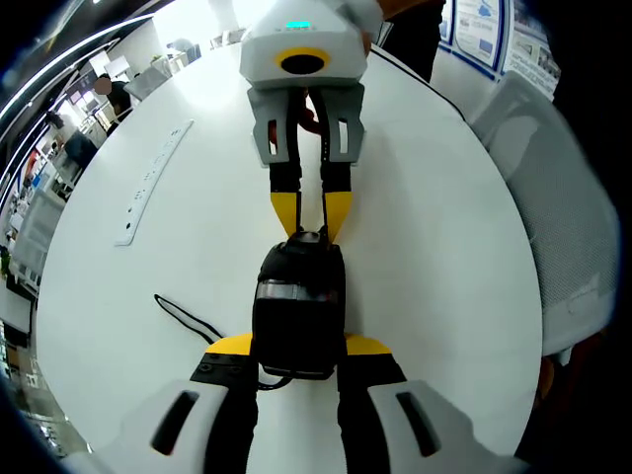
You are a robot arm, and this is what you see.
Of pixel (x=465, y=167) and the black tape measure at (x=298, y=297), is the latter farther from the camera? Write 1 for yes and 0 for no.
0
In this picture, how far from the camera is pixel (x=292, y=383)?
Approximately 13.8 cm.
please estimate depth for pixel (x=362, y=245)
Approximately 18.7 cm.
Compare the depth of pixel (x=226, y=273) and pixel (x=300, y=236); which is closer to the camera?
Pixel (x=300, y=236).
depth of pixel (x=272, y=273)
Approximately 9.4 cm.
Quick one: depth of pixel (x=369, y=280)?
Approximately 17.2 cm.
